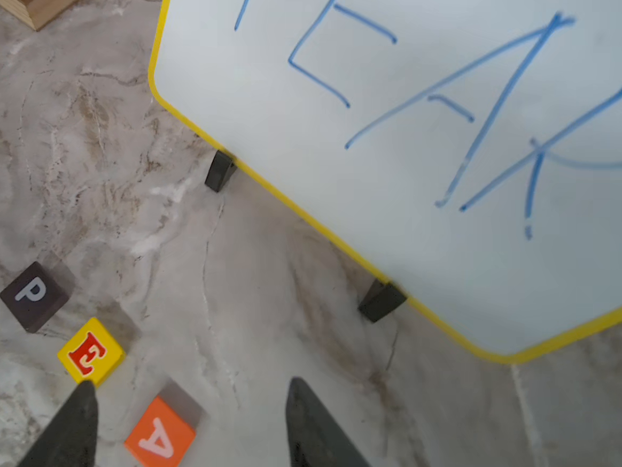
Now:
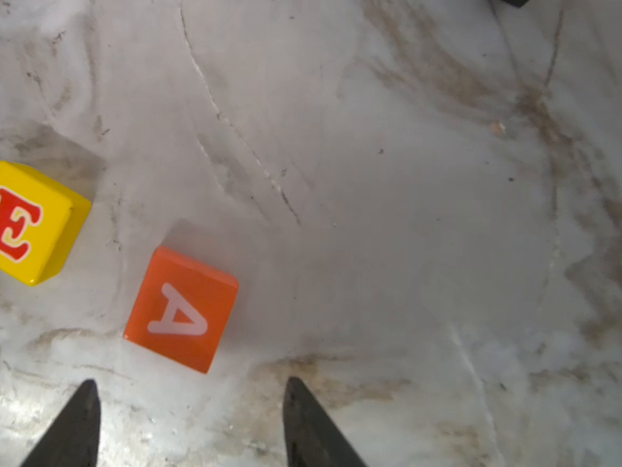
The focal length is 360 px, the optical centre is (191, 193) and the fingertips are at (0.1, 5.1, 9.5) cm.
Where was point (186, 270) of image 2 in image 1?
[169, 413]
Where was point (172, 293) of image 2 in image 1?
[158, 425]
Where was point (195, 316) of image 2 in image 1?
[167, 444]
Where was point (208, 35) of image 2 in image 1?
[214, 282]
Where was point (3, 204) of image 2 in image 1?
[87, 341]
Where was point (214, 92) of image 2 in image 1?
[210, 314]
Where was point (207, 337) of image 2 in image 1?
[170, 461]
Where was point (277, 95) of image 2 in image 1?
[243, 327]
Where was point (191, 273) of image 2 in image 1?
[172, 417]
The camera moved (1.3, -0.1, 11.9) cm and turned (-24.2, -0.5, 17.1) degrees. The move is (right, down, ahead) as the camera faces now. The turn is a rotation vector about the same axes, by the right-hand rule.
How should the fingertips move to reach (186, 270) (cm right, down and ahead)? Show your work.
Match in image 1: (169, 413)
Lens distortion: small, but non-square pixels can throw off triangulation
Depth ≈ 11.6 cm
Right of the camera ≈ -0.2 cm
Down from the camera ≈ 2.3 cm
From the fingertips = (right, down, depth) − fingertips = (-0.2, 2.3, 11.6) − (0.1, 5.1, 9.5) = (-0.3, -2.8, 2.1) cm
Would the fingertips close on that exact spot? no
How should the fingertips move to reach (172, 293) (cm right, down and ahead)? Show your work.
Match in image 1: (158, 425)
Lens distortion: small, but non-square pixels can throw off triangulation
Depth ≈ 11.6 cm
Right of the camera ≈ -0.6 cm
Down from the camera ≈ 3.0 cm
From the fingertips = (right, down, depth) − fingertips = (-0.6, 3.0, 11.6) − (0.1, 5.1, 9.5) = (-0.7, -2.1, 2.1) cm
Would the fingertips close on that exact spot? no
